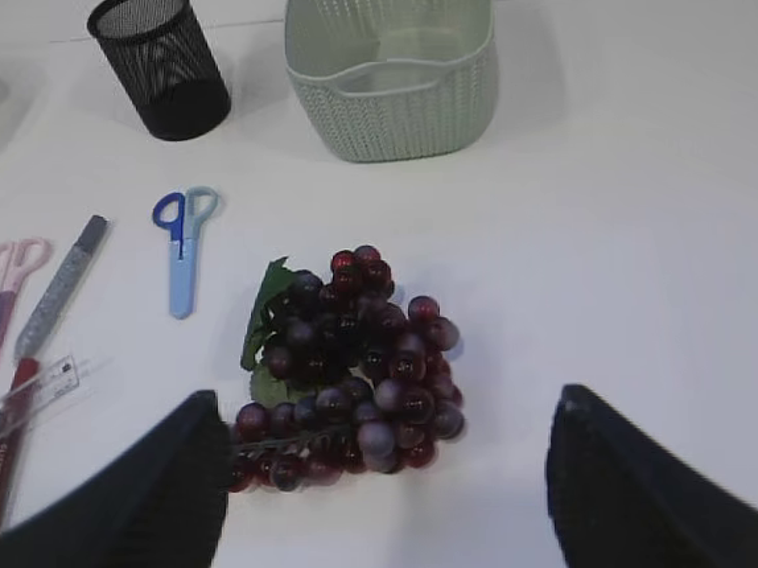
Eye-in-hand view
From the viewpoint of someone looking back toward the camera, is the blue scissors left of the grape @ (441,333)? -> no
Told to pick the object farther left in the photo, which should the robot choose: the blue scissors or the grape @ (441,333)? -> the blue scissors
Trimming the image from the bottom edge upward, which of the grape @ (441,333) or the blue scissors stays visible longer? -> the blue scissors
